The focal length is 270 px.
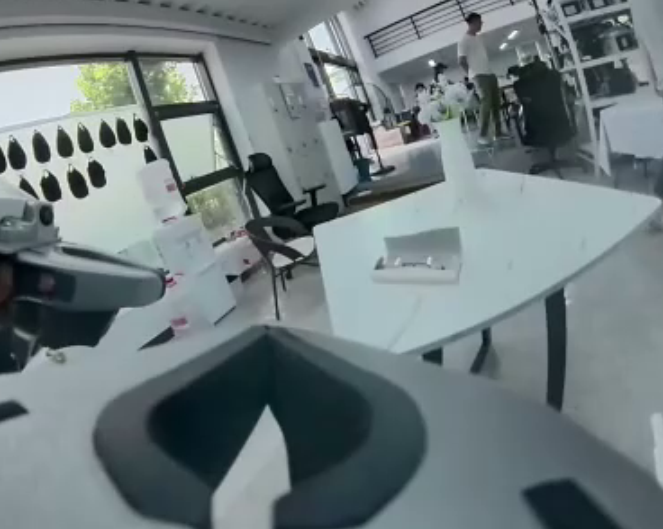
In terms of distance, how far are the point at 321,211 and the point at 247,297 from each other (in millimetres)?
1007

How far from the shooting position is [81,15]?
902 mm

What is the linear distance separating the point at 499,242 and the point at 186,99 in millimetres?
3099

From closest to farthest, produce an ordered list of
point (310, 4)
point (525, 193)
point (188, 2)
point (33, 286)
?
point (33, 286)
point (525, 193)
point (188, 2)
point (310, 4)

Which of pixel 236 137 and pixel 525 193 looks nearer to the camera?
pixel 525 193

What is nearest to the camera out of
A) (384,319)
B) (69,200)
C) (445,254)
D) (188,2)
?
(384,319)

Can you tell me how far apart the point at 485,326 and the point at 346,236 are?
0.519 meters

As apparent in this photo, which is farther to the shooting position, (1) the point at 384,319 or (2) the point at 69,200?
(2) the point at 69,200

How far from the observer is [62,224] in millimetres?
1410

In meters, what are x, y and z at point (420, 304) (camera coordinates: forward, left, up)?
(0.455, -0.145, -0.068)

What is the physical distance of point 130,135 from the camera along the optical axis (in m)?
1.799

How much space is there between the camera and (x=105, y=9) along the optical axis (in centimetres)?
103.7

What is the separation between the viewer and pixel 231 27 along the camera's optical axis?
2250 millimetres

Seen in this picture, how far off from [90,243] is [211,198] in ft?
4.598

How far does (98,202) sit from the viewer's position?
5.383ft

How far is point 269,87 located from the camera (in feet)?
7.756

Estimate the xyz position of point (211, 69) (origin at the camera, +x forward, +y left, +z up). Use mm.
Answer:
(2355, 1318, 2210)

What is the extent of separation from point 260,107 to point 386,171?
2.320 metres

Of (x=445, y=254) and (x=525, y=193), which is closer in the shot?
(x=445, y=254)

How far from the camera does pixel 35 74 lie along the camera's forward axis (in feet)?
3.181

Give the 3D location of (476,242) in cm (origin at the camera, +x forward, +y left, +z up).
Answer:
(56.3, -30.6, 3.7)

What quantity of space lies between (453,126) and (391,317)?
1.927 ft

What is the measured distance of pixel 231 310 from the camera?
217.6 cm
